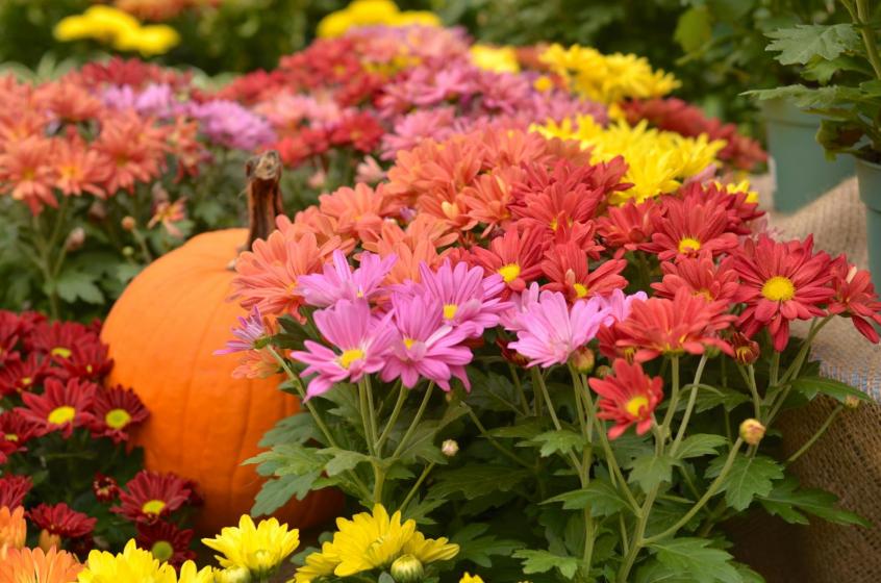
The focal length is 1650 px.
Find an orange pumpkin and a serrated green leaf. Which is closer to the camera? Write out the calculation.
Orange pumpkin: pixel (199, 382), depth ≈ 109.6 cm
Serrated green leaf: pixel (806, 503), depth ≈ 90.0 cm
Comparison: 90.0 < 109.6
Answer: serrated green leaf
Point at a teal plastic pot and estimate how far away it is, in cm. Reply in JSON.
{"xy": [799, 157], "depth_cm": 135.1}
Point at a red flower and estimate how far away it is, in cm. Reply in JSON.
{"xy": [673, 326], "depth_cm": 78.7}
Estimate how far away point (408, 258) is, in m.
0.864
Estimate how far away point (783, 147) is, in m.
1.372
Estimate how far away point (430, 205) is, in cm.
94.6
